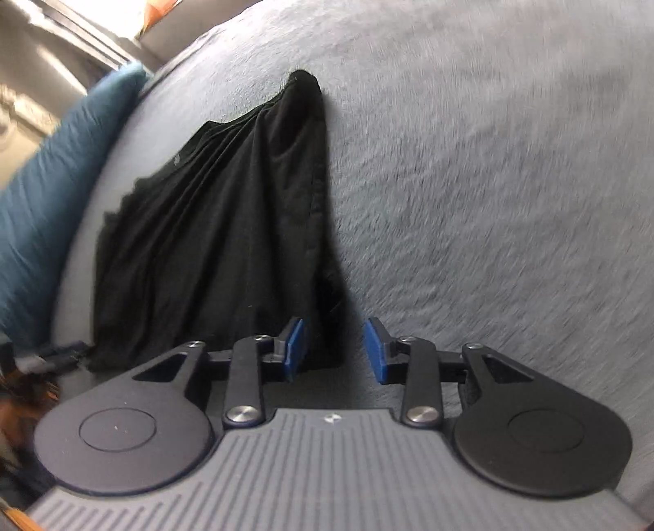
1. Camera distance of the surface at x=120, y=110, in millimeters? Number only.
620
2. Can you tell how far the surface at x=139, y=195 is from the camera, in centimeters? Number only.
38.5
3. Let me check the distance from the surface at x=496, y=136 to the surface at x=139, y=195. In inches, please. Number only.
18.0
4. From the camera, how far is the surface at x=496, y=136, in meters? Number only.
0.174
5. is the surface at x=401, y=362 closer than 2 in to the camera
No
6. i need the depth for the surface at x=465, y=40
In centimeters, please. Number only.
21.4
